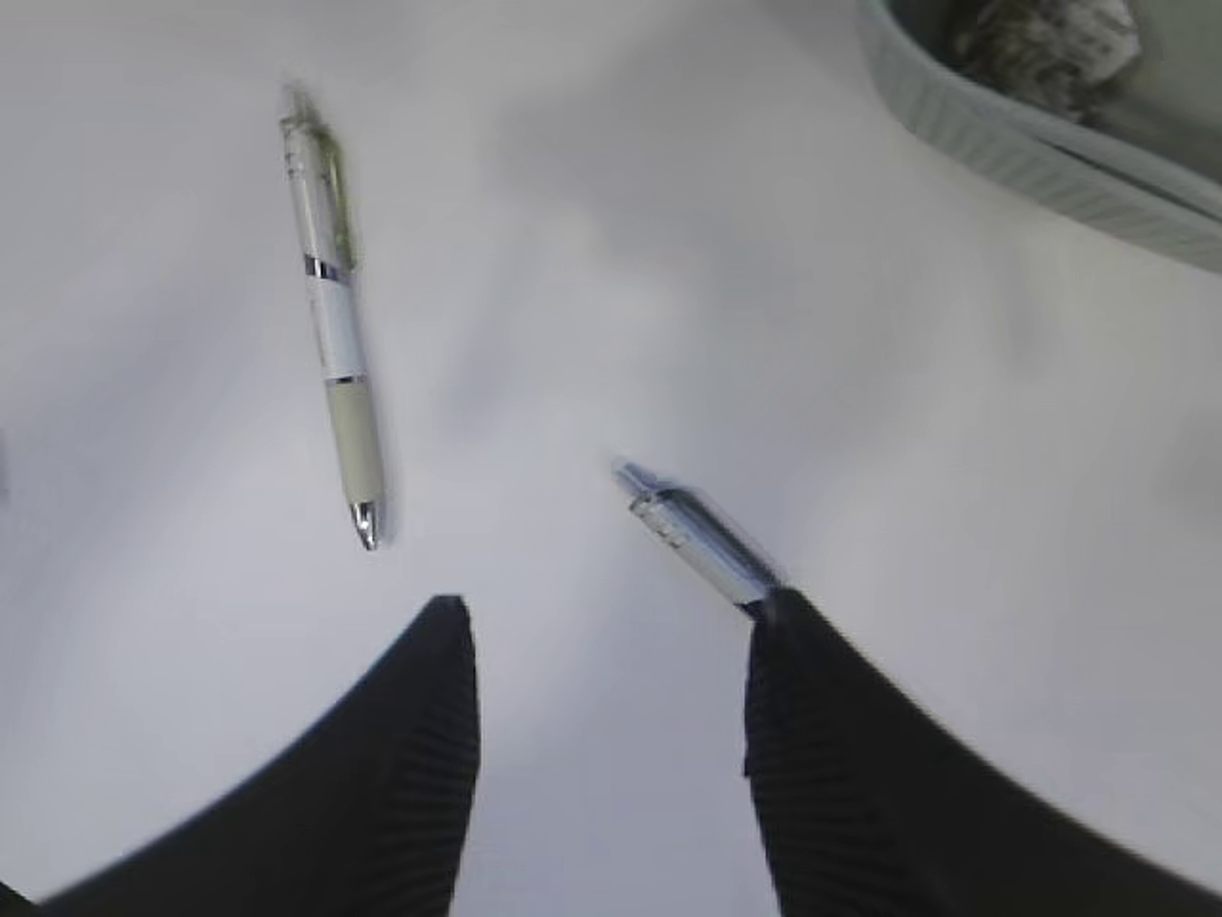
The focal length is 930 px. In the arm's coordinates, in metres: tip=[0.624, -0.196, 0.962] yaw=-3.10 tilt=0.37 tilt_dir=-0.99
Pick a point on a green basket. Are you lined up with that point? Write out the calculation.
Green basket: at (1032, 144)
Where the gripper would land: (702, 441)
Gap right in the image ≈ 0.071 m
Gap up in the image ≈ 0.072 m
Image right, in the arm's axes = (cos(yaw), sin(yaw)) = (cos(-3.10), sin(-3.10)) = (-0.999, -0.042)
Image up, in the arm's axes = (-sin(yaw), cos(yaw)) = (0.042, -0.999)
Move = gap right × image right + gap up × image up = 0.071 × (-0.999, -0.042) + 0.072 × (0.042, -0.999) = (-0.068, -0.075) m
Target = tip + move = (0.624, -0.196) + (-0.068, -0.075) = (0.556, -0.271) m
Distance to move = √((-0.068)² + (-0.075)²) = 0.101 m
Lined up (within 0.02 m)? 0.101 ≥ 0.02, so no
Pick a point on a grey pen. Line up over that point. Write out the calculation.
Grey pen: at (697, 541)
Where the gripper would land: (702, 441)
Gap right in the image ≈ 0.000 m
Gap up in the image ≈ -0.029 m
Image right, in the arm's axes = (cos(yaw), sin(yaw)) = (cos(-3.10), sin(-3.10)) = (-0.999, -0.042)
Image up, in the arm's axes = (-sin(yaw), cos(yaw)) = (0.042, -0.999)
Move = gap right × image right + gap up × image up = 0.000 × (-0.999, -0.042) + (-0.029) × (0.042, -0.999) = (-0.001, 0.029) m
Target = tip + move = (0.624, -0.196) + (-0.001, 0.029) = (0.623, -0.167) m
Distance to move = √((-0.001)² + 0.029²) = 0.029 m
Lined up already (within 0.02 m)? 0.029 ≥ 0.02, so no
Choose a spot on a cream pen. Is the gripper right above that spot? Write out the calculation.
Cream pen: at (329, 316)
Where the gripper would land: (702, 441)
Gap right in the image ≈ -0.118 m
Gap up in the image ≈ 0.038 m
Image right, in the arm's axes = (cos(yaw), sin(yaw)) = (cos(-3.10), sin(-3.10)) = (-0.999, -0.042)
Image up, in the arm's axes = (-sin(yaw), cos(yaw)) = (0.042, -0.999)
Move = gap right × image right + gap up × image up = -0.118 × (-0.999, -0.042) + 0.038 × (0.042, -0.999) = (0.119, -0.033) m
Target = tip + move = (0.624, -0.196) + (0.119, -0.033) = (0.743, -0.229) m
Distance to move = √(0.119² + (-0.033)²) = 0.123 m
Lined up (within 0.02 m)? 0.123 ≥ 0.02, so no
